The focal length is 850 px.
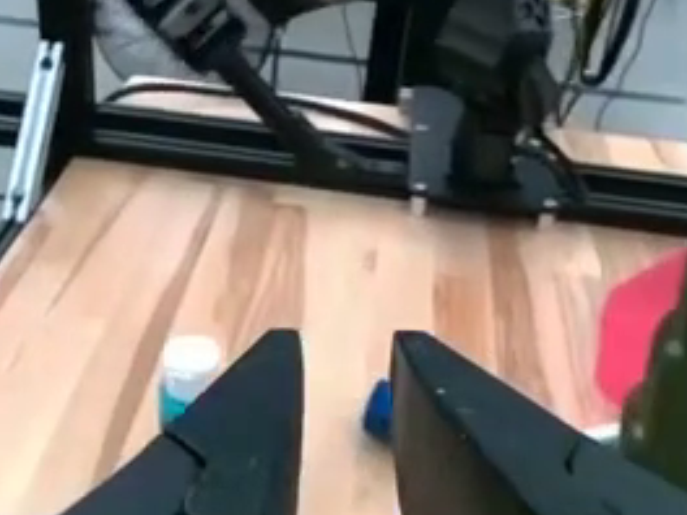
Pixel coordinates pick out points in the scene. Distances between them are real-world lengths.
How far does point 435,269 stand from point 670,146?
1.142 feet

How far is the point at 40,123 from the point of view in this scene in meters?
0.677

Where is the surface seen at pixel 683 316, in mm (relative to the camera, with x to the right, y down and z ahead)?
(88, 15, 231)

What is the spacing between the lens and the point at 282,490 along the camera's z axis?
7.6 cm

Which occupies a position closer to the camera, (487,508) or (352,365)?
(487,508)

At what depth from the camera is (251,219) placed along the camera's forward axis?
696mm

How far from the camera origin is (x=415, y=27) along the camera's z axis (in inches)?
46.03

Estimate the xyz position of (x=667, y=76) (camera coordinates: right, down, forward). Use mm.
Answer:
(1232, -698, 3332)

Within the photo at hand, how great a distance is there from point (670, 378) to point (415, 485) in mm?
165

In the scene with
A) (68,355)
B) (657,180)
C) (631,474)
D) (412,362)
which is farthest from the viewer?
(657,180)

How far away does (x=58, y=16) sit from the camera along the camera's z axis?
67.4 cm

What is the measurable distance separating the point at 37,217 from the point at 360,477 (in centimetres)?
34.8

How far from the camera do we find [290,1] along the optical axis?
346 mm

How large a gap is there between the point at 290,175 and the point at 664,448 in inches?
21.15

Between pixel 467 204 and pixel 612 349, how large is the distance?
0.696 feet

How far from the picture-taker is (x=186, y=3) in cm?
34.9

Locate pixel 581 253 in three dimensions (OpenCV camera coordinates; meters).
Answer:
(0.190, -0.004, 0.706)

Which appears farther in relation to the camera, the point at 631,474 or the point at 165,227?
the point at 165,227

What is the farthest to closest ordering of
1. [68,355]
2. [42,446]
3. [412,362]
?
1. [68,355]
2. [42,446]
3. [412,362]

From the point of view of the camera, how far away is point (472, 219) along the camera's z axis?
0.729 m

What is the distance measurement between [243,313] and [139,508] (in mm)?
541

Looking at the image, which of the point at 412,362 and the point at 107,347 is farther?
the point at 107,347

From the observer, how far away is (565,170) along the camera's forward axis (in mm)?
747
